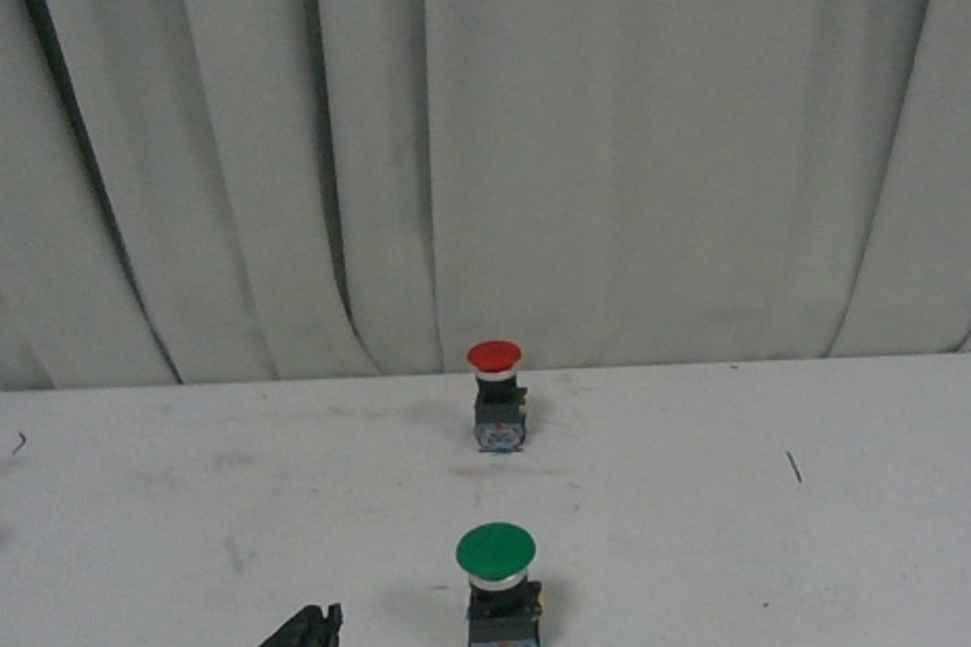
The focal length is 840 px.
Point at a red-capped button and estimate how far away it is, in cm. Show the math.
Location: (499, 354)
Endpoints: (469, 360), (519, 353)
Size in the image = sqrt((519 - 469)^2 + (360 - 353)^2) = 50 px
Actual size: about 3.5 cm
Distance = focal length * actual size / size in the image = 840 * 3.5 / 50 = 58.8 cm
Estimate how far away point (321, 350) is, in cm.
69.0
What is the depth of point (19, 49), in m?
0.543
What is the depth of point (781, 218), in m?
0.632
